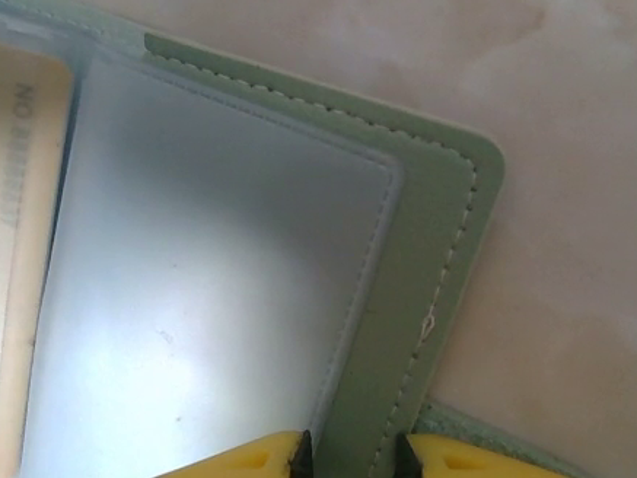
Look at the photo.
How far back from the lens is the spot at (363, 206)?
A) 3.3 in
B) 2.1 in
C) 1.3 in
A) 3.3 in

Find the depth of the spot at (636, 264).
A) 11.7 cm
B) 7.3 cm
B) 7.3 cm

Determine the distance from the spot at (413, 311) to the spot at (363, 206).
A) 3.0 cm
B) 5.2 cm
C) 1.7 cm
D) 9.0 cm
C) 1.7 cm

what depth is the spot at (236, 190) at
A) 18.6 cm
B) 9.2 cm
B) 9.2 cm

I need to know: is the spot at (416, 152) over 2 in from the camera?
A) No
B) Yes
B) Yes

